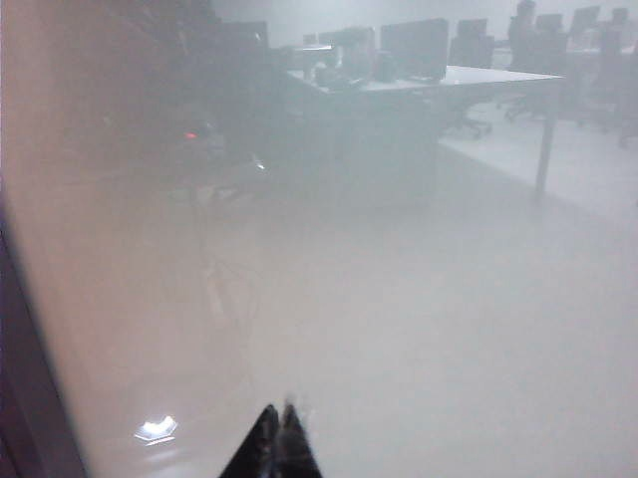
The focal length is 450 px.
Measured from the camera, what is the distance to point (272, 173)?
10.55 inches
